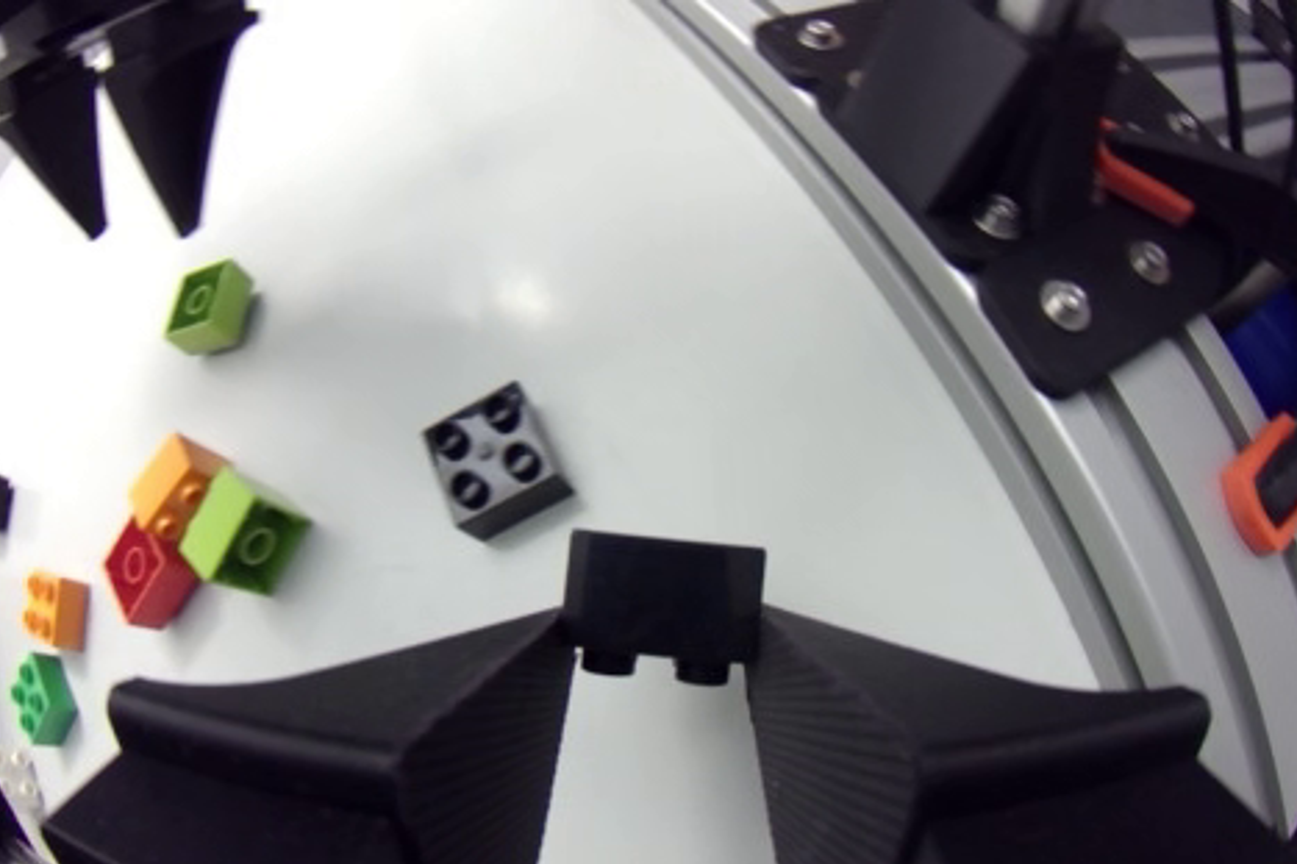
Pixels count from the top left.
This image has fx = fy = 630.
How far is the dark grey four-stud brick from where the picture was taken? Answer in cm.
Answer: 16.4
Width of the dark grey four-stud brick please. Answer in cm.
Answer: 3.2
